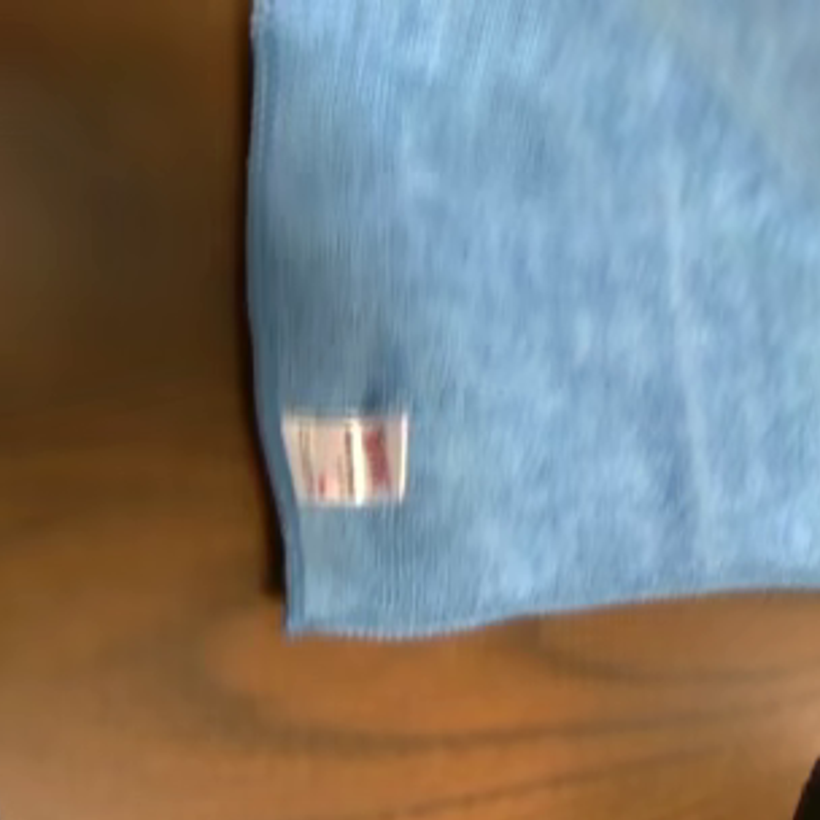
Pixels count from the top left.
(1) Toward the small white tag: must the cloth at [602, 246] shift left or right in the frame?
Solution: left
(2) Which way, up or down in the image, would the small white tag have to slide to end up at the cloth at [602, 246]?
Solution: up
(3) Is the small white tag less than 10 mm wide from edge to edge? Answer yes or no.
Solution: no
